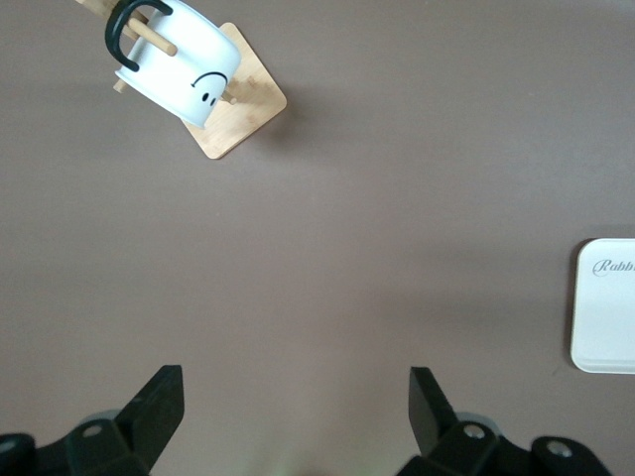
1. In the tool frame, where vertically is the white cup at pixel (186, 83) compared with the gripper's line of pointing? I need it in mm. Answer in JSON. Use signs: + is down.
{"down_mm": -192}
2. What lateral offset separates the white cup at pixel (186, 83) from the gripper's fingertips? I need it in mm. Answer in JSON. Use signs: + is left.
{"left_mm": 115}
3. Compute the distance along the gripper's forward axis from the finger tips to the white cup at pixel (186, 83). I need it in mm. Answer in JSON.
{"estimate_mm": 207}
